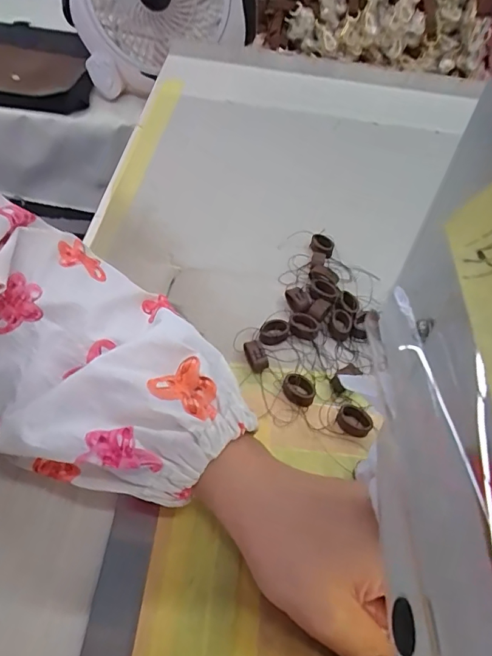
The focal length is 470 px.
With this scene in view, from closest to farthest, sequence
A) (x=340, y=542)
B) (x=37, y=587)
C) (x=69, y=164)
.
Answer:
(x=340, y=542), (x=37, y=587), (x=69, y=164)

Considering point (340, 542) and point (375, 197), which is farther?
point (375, 197)

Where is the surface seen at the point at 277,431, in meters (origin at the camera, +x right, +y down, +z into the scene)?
(0.019, 0.061, 0.277)

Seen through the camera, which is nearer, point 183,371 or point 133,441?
point 133,441

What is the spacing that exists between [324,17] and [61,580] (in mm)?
888

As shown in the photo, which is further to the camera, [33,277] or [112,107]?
[112,107]

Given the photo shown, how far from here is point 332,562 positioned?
18.3 cm

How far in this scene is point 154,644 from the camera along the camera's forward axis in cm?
20.4

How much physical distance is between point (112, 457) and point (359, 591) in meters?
0.116

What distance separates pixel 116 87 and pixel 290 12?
0.377 metres

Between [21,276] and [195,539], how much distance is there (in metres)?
0.158

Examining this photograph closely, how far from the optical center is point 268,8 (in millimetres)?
857

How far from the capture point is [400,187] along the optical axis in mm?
599

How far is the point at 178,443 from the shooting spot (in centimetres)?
20.1

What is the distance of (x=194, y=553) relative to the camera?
0.748 feet

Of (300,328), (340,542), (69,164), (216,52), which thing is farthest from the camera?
(69,164)

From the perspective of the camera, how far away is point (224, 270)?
0.349 metres

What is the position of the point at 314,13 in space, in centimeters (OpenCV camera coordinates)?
(11.8, -54.0, 79.9)

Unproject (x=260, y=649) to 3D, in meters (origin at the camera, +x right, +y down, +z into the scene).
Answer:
(0.007, 0.142, 0.206)

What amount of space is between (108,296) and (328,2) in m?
0.779

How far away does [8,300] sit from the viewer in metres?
0.230

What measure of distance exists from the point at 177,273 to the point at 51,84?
592 millimetres

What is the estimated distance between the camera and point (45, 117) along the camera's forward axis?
2.167 ft
